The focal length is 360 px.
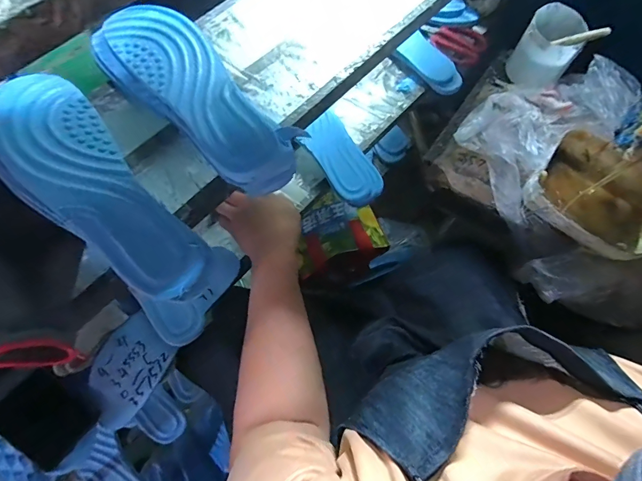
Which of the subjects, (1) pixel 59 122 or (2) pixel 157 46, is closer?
(1) pixel 59 122

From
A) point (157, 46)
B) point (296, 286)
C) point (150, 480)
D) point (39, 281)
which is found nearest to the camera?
point (39, 281)

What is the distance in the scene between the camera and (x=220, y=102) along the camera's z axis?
351 mm

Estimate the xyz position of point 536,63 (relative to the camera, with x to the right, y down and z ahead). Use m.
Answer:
(0.344, -0.283, 0.578)

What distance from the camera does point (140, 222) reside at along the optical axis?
0.968ft

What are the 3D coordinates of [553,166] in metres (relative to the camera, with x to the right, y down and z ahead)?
(0.336, -0.107, 0.521)

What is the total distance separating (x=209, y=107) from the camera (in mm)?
349

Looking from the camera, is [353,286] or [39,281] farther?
[353,286]

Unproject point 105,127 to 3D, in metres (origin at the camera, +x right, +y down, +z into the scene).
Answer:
(-0.201, -0.105, 0.341)

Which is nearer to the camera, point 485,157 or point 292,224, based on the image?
point 292,224

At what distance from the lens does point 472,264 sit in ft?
2.02

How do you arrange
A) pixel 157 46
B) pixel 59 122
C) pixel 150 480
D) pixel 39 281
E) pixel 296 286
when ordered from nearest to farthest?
1. pixel 39 281
2. pixel 59 122
3. pixel 157 46
4. pixel 296 286
5. pixel 150 480

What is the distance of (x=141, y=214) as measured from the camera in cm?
29.7

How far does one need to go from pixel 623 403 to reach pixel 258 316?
1.111 feet

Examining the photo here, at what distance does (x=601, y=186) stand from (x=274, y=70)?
0.49 m

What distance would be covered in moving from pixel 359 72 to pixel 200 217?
0.784 feet

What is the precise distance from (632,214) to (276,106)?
0.51 meters

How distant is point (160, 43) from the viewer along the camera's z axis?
37.3 centimetres

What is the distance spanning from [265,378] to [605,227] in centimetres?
50.3

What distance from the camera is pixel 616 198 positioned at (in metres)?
0.52

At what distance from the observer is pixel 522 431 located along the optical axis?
0.23 metres

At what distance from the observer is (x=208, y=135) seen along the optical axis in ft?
1.09

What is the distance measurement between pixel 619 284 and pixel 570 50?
352 millimetres
